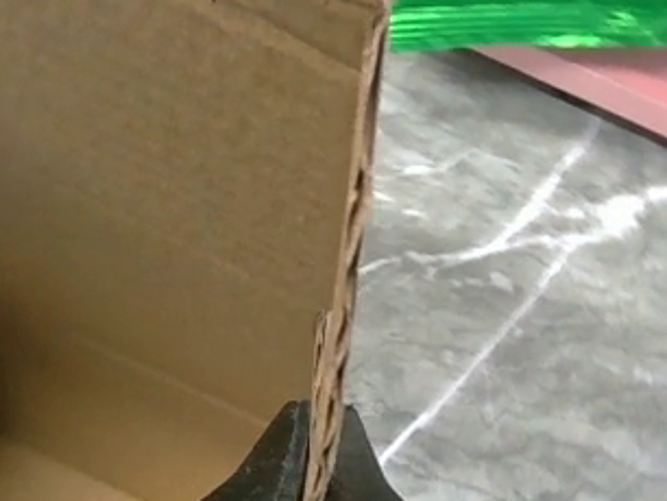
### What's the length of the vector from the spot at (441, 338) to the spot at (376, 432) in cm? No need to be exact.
About 4 cm

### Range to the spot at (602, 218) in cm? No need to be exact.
About 31 cm

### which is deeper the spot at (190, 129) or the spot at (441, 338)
The spot at (441, 338)

